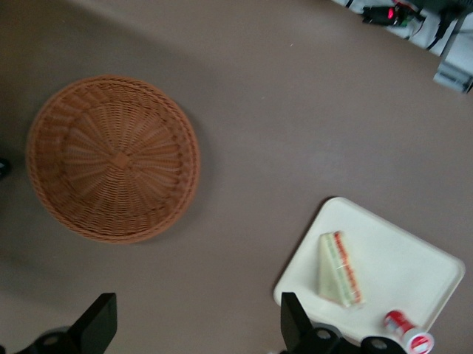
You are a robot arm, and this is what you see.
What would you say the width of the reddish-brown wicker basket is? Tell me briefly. Best guess: 28.6 cm.
